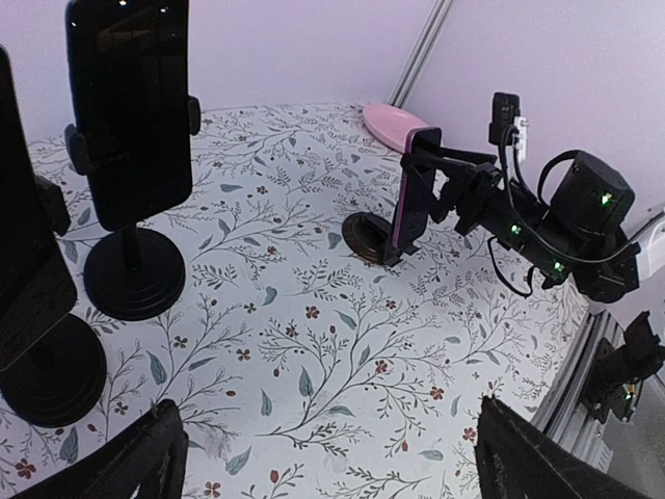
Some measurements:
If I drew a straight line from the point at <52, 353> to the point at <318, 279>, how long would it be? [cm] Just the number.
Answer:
29.9
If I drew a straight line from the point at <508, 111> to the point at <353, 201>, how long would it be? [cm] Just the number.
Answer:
29.1
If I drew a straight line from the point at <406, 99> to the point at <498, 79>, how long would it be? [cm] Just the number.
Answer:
26.8
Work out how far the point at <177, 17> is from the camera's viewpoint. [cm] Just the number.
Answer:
15.6
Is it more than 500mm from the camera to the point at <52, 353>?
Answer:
no
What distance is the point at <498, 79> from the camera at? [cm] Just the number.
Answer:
66.8
